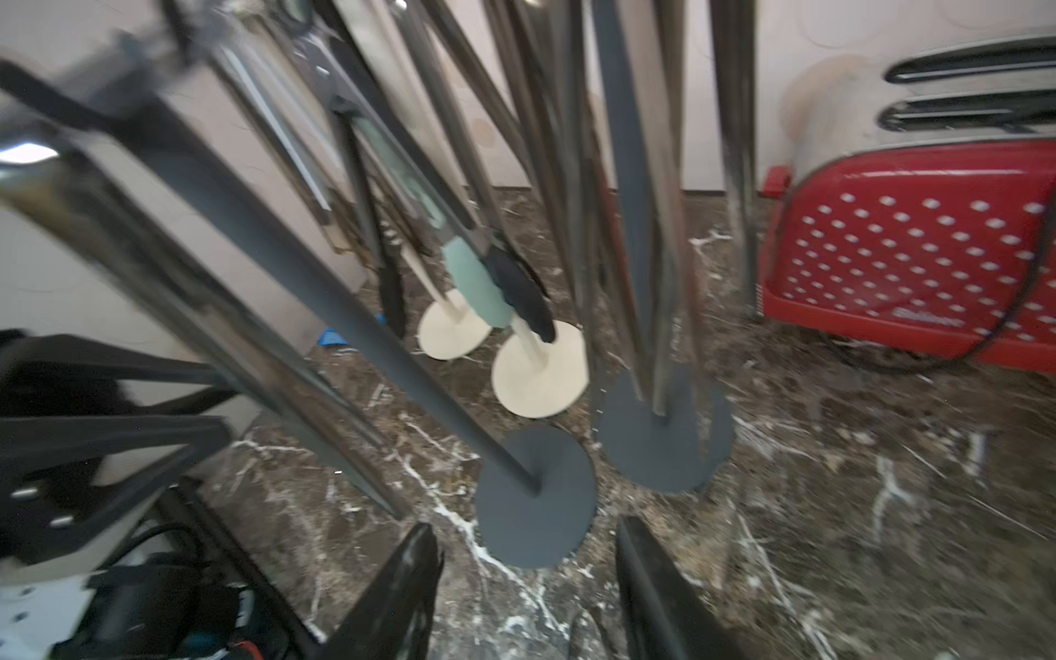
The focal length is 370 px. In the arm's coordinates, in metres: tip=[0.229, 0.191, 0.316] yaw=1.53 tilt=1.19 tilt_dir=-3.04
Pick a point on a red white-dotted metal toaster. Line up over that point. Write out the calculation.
Red white-dotted metal toaster: at (900, 248)
Where the gripper would land: (648, 624)
Error right in the picture ≈ 0.254 m
Error up in the picture ≈ 0.216 m
Picture right, in the arm's axes = (cos(yaw), sin(yaw)) = (cos(1.53), sin(1.53)) = (0.041, 0.999)
Picture up, in the arm's axes = (-sin(yaw), cos(yaw)) = (-0.999, 0.041)
Move = error right × picture right + error up × picture up = 0.254 × (0.041, 0.999) + 0.216 × (-0.999, 0.041) = (-0.205, 0.263) m
New position = tip + move = (0.229, 0.191) + (-0.205, 0.263) = (0.024, 0.454) m
Length of the move = √((-0.205)² + 0.263²) = 0.333 m
Lined up before moving (within 0.02 m)? 0.333 ≥ 0.02, so no
